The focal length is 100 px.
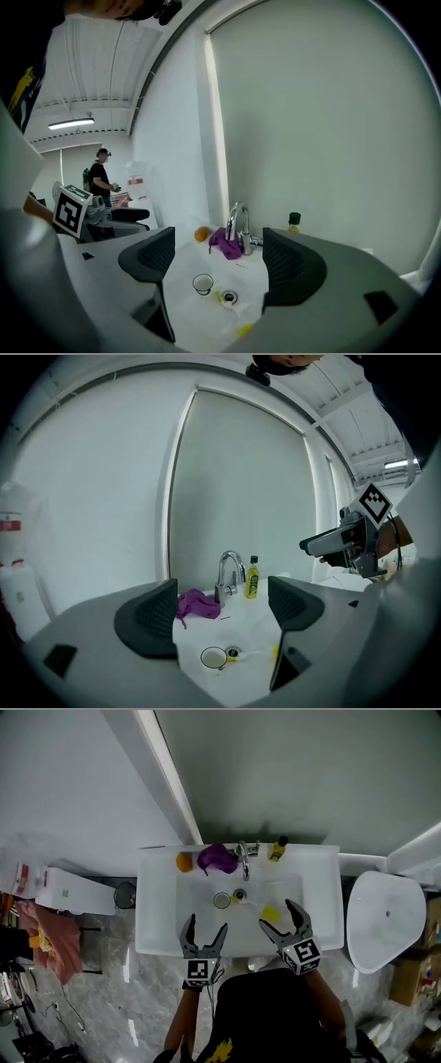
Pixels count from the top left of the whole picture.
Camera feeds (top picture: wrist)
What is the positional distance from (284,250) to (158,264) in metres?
0.085

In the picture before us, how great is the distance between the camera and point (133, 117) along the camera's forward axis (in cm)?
185.1

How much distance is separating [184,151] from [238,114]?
1.300 ft

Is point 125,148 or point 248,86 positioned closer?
point 248,86

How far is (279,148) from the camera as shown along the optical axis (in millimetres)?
406

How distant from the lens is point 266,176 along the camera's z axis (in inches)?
18.17

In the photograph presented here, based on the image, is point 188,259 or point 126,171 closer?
point 188,259

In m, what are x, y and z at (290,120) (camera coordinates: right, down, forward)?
(0.288, -0.227, 0.354)

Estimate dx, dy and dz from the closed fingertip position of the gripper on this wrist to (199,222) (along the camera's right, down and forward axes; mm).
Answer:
(-122, 248, 529)

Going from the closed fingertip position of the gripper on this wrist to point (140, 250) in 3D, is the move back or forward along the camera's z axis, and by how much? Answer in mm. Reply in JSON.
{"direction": "back", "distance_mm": 65}

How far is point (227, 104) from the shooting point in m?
0.558

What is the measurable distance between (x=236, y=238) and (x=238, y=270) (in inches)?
5.44

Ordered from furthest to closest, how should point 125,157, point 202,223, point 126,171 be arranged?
1. point 125,157
2. point 126,171
3. point 202,223

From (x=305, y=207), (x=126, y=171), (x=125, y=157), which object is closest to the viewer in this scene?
(x=305, y=207)

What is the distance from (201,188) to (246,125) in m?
0.422

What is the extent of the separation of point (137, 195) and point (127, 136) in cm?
284.5

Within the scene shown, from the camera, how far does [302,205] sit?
0.356 meters

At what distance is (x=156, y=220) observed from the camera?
1.178m

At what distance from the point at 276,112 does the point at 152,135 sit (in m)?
1.273

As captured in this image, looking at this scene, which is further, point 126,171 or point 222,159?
point 126,171

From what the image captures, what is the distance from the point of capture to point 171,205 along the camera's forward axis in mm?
908

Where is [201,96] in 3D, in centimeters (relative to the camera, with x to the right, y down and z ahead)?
(-11.0, -46.9, 52.6)

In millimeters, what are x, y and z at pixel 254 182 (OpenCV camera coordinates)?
(175, 32, 511)

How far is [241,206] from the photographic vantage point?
0.300 meters

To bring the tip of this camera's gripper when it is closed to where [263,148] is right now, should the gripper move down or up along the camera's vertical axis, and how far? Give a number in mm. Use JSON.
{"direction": "up", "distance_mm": 181}

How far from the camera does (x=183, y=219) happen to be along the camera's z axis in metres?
0.793

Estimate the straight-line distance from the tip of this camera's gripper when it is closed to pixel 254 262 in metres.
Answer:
0.379
